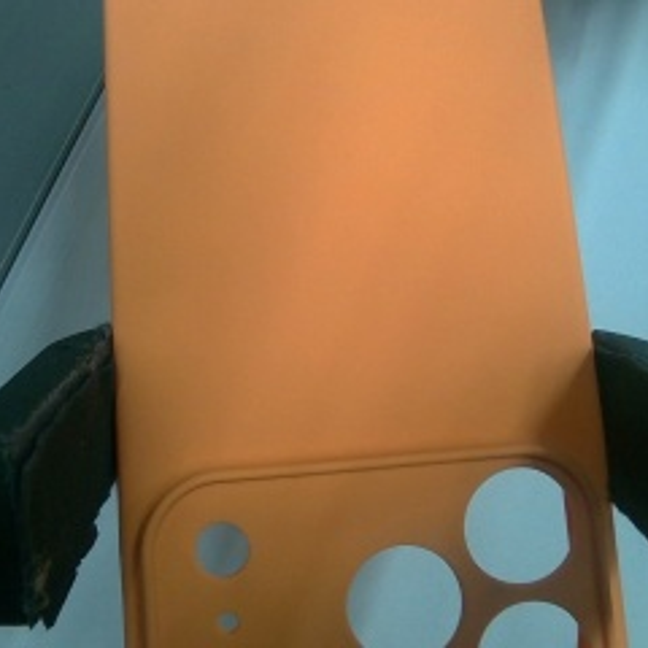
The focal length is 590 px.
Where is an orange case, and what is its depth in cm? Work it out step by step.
Position in the image: (355, 360)
Opposite edges: (117, 332), (584, 316)
Size in pixels = √((584 - 117)² + (332 - 316)²) = 467 px
Actual size ≈ 6.8 cm
Depth = focal length · actual size / size in pixels = 590 · 6.8 / 467 = 8.6 cm
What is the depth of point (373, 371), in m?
0.083
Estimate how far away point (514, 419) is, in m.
0.082
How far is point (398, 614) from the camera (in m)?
0.146
